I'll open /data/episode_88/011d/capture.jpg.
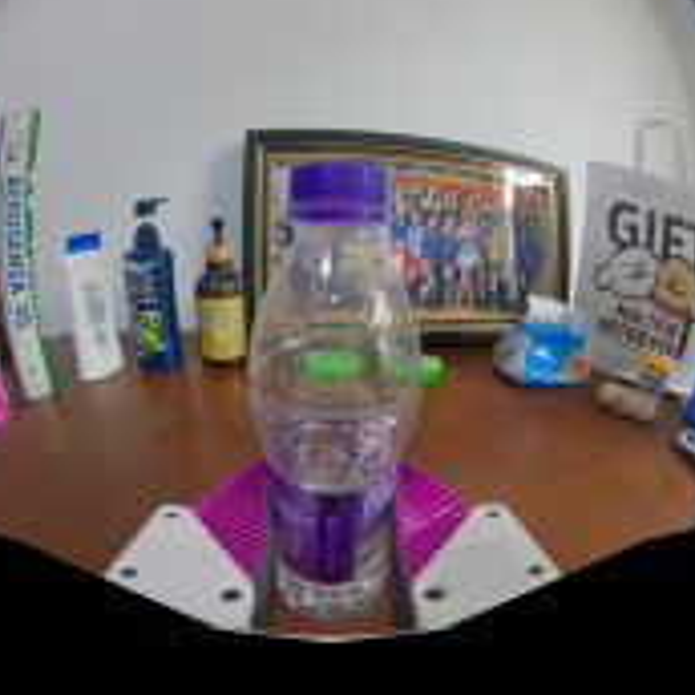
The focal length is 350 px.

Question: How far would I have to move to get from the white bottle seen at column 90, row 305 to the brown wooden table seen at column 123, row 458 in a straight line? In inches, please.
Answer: 9.1 inches.

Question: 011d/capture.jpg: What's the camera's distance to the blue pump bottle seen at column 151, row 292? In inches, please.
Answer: 16.3 inches.

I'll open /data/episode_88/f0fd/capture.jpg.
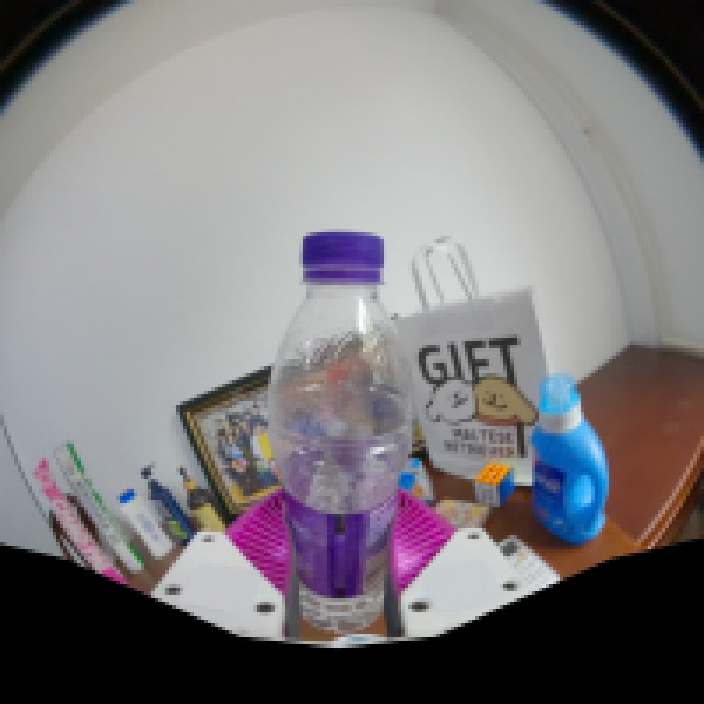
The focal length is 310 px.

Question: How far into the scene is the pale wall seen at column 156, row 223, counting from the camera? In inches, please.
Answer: 26.8 inches.

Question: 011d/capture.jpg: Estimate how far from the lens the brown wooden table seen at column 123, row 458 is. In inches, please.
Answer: 11.0 inches.

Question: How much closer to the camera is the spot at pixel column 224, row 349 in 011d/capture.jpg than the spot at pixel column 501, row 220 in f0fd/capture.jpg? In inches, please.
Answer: 11.5 inches.

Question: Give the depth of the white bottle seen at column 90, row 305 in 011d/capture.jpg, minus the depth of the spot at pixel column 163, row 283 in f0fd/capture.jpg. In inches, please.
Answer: -12.7 inches.

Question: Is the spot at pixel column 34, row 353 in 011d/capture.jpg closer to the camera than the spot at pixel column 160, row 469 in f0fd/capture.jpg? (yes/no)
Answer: Yes.

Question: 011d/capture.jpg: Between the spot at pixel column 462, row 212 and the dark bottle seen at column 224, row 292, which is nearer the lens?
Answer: The dark bottle seen at column 224, row 292.

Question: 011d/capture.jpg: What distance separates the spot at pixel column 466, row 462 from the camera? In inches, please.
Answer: 12.4 inches.

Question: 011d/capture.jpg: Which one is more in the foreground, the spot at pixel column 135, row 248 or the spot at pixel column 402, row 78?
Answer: The spot at pixel column 135, row 248.

